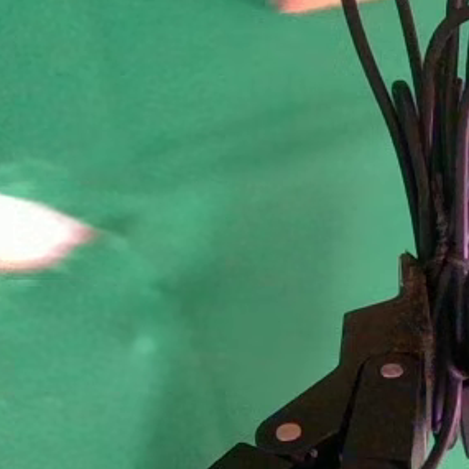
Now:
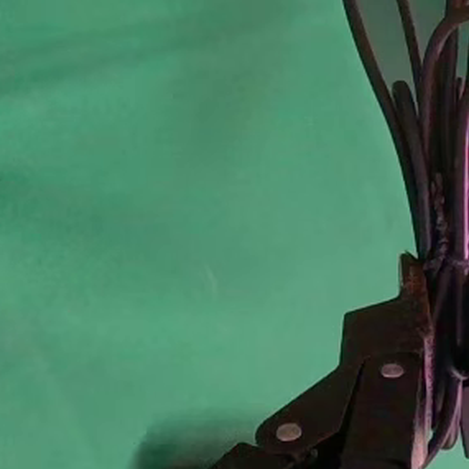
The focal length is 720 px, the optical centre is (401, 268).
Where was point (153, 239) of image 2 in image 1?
hidden
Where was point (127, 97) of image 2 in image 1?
[373, 177]
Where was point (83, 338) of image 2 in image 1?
out of view
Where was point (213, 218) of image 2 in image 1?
hidden
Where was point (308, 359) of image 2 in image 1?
out of view
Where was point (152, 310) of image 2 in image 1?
hidden
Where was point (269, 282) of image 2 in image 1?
out of view
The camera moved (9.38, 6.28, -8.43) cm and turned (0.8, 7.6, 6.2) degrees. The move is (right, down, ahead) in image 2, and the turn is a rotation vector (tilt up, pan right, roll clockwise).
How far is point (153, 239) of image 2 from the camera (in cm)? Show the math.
Same point in image 1: hidden, so can't triangulate
Estimated depth ≈ 40.2 cm
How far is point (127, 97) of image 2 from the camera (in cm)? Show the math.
Same point in image 1: (373, 177)
Lens distortion: small
Corrected for the turn = (373, 177) rotated by (-0.8, -7.6, -6.2) degrees = (267, 195)
Parallax in x = 267 - 127 = 140 px
Pixels from centre = 267 - 401 = -134 px
Depth = (focal length × move right - pixels from centre × move ahead) / parallax = (720 × 9.38 - (-134) × (-8.43)) / 140 = (6753.6 - 1129.62) / 140 = 5623.98 / 140 = 40.2 cm
